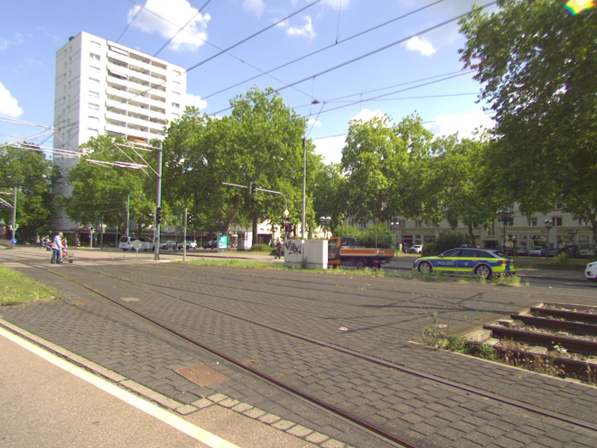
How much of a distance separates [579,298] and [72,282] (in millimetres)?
15340

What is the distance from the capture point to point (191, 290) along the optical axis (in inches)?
461

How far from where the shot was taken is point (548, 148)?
29.4m

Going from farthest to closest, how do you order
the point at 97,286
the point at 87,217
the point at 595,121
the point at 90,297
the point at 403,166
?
the point at 87,217, the point at 403,166, the point at 595,121, the point at 97,286, the point at 90,297

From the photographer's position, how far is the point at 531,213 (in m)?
59.7

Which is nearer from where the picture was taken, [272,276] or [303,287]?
[303,287]

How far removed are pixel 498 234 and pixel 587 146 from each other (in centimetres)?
5346

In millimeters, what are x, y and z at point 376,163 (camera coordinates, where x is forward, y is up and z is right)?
(66879, 9447, 12488)

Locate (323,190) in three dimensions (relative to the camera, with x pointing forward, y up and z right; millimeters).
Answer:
(73911, 5708, 4398)

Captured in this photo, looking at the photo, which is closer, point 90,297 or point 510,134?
point 90,297

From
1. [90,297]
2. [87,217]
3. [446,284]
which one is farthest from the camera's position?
[87,217]

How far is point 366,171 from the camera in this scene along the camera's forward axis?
67.4 meters

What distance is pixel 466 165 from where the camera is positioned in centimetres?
5514

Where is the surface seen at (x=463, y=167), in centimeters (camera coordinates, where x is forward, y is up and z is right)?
(5417, 720, 2144)

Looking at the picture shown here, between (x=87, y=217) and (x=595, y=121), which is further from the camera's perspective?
(x=87, y=217)

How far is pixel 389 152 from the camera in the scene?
6781 centimetres

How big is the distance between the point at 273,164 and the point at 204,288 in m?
46.4

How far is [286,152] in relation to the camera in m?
48.9

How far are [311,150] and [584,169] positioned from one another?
39.7 meters

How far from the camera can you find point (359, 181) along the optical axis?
77.9 metres

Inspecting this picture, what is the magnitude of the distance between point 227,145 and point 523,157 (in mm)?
30176

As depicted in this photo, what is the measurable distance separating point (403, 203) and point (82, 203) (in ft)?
188

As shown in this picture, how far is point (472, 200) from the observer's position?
5540 cm
